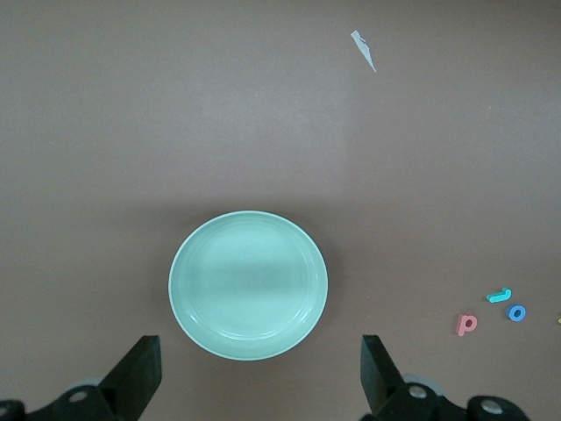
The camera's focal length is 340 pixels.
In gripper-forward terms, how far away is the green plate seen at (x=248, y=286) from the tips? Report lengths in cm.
27.7
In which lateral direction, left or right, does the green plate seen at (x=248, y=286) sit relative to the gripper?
left
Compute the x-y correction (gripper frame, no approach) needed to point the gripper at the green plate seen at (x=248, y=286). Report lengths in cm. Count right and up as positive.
-3.6, -5.7
